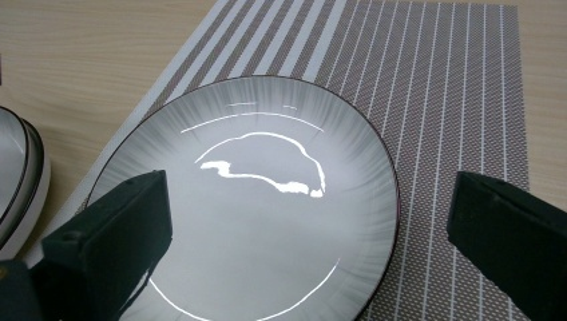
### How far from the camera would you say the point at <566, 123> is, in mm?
191

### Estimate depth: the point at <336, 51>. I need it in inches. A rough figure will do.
10

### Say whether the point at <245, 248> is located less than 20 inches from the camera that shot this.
yep

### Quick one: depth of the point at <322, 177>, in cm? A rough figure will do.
19

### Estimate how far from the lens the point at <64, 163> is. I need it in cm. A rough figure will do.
24

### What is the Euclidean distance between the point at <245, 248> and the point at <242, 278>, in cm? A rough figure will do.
2

